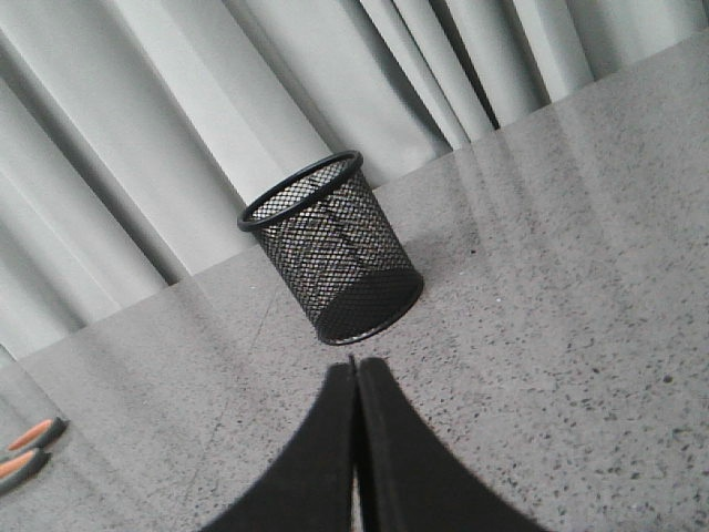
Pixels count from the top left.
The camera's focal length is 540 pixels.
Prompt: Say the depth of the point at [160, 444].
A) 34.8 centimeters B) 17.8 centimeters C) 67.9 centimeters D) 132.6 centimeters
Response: A)

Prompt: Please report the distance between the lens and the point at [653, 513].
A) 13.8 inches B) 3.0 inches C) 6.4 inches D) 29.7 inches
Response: C)

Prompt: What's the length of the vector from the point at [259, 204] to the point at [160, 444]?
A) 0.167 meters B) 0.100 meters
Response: A)

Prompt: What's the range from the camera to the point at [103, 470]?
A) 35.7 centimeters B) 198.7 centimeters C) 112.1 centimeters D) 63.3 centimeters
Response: A)

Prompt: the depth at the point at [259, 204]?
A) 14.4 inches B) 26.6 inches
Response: A)

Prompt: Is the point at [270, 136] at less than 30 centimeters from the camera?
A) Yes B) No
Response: B)

